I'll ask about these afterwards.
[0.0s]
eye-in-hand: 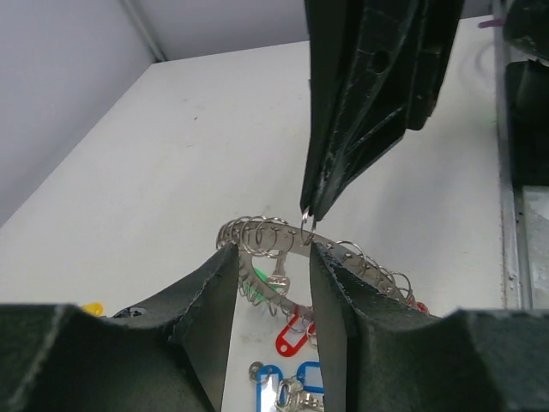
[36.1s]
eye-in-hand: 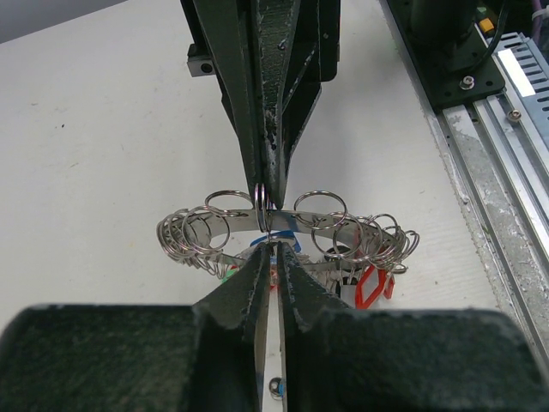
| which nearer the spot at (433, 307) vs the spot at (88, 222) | spot at (433, 307) |
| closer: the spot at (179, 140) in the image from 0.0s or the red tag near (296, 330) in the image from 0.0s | red tag near (296, 330) in the image from 0.0s |
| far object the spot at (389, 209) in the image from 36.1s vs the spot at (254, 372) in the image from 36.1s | spot at (389, 209) in the image from 36.1s |
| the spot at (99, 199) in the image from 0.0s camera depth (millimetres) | 510 |
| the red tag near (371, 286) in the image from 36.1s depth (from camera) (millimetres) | 288 |
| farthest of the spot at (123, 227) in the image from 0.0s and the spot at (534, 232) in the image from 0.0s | spot at (123, 227) in the image from 0.0s |
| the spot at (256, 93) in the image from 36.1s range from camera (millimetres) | 126 |
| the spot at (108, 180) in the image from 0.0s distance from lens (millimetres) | 537 |
